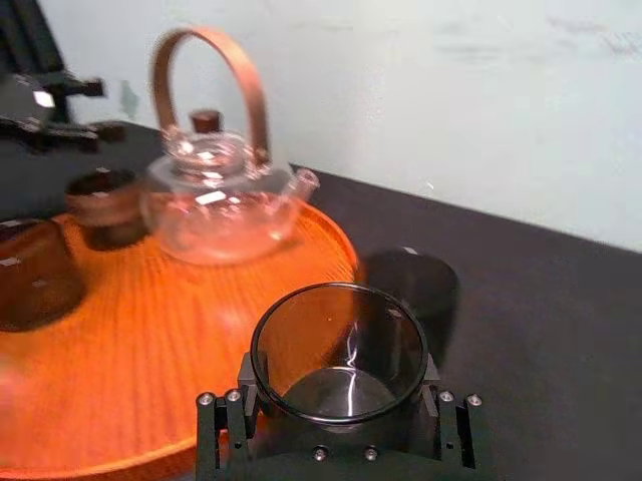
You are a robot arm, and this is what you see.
Could you estimate how far point (602, 239) is from the camera?

The z-distance from the camera to point (602, 239) is 0.378m.

Need depth of point (102, 222) from the camera.

The camera is separated from point (102, 222) by 0.360m.

What is the depth value of point (335, 131)?

Point (335, 131) lies at roughly 0.509m from the camera.

From the camera's point of view, is point (626, 192) or point (450, 202) farther away?

From the camera's viewpoint, the farther of point (450, 202) and point (626, 192) is point (450, 202).

Work out how far point (600, 283) is from the camera's viewpoint.

The distance from the camera to point (600, 283) is 0.319m.

what's the real distance point (335, 131) to point (102, 222)

The vector from point (335, 131) to point (102, 222) has a length of 0.293m.

